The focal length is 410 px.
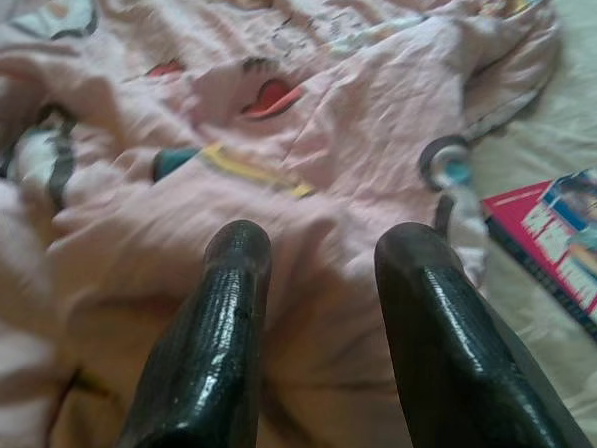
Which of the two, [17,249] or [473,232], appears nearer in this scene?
[17,249]

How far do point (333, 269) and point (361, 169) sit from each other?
14.8 cm

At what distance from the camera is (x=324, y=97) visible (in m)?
0.326

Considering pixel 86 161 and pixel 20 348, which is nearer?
pixel 20 348

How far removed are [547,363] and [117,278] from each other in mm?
241

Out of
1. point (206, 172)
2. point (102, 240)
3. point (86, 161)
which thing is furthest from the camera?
point (86, 161)

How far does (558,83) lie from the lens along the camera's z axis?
0.458 meters

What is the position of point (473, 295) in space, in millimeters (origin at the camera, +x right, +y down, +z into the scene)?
(30, 12, 68)

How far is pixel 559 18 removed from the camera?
1.903 ft

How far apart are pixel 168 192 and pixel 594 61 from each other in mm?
566

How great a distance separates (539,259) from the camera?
28.0 cm

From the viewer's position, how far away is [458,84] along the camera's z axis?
1.020ft

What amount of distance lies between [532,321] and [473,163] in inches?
6.14

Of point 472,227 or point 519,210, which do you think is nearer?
point 472,227

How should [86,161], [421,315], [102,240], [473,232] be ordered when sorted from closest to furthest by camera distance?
[421,315] → [102,240] → [86,161] → [473,232]

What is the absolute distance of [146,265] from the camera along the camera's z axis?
0.147m

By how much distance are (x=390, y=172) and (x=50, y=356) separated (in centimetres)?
22.6

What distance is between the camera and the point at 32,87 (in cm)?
24.6

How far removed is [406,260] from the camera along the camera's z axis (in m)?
0.081

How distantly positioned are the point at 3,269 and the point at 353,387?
16.4 cm

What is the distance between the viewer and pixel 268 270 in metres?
0.096

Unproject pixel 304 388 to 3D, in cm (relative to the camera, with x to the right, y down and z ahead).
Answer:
(0.3, 7.3, 17.6)

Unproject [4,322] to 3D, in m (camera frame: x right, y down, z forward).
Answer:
(-0.131, 0.044, 0.174)
